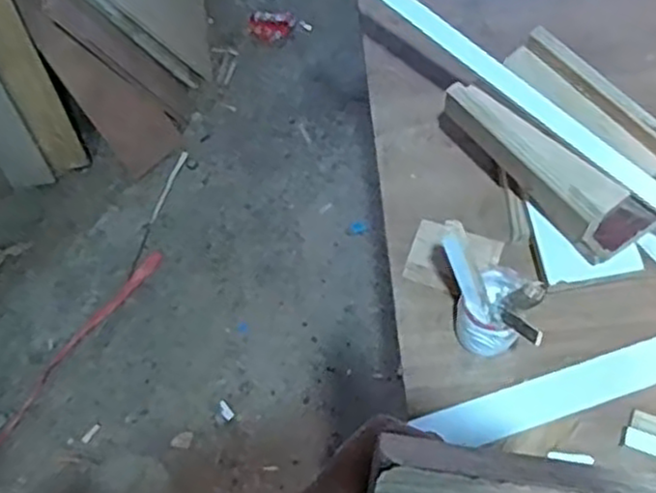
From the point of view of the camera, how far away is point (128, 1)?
1693 millimetres

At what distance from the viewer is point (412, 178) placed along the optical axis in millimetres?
848

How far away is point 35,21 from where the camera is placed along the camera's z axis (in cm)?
154.3

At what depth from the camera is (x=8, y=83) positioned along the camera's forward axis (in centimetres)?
162.2

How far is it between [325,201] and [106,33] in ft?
1.970

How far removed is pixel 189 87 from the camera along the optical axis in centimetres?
180.0

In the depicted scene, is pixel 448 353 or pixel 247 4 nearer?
pixel 448 353

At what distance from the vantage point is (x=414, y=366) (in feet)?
2.434

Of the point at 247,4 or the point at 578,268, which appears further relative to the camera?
the point at 247,4

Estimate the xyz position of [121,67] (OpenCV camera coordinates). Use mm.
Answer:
(-460, -403, 1657)

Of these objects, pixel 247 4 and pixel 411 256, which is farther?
pixel 247 4

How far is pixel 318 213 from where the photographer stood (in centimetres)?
167.9

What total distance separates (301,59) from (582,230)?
1.287 m

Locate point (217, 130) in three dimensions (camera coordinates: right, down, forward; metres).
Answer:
(-0.263, -0.281, 1.783)

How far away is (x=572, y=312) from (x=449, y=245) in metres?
0.199

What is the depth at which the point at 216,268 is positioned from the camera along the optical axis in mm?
1626

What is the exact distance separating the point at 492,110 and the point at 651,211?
0.184 m

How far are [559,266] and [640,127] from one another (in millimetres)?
156

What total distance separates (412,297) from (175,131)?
1134mm

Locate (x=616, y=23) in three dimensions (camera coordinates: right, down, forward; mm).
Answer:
(370, -285, 917)

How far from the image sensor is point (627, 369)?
28.30 inches
